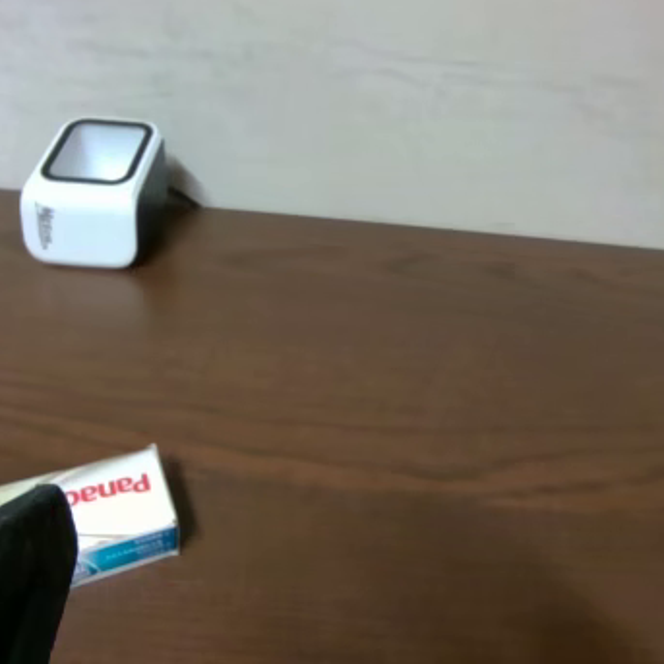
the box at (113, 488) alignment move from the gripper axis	left 0.118 m / down 0.109 m
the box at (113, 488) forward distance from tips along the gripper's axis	0.140 m
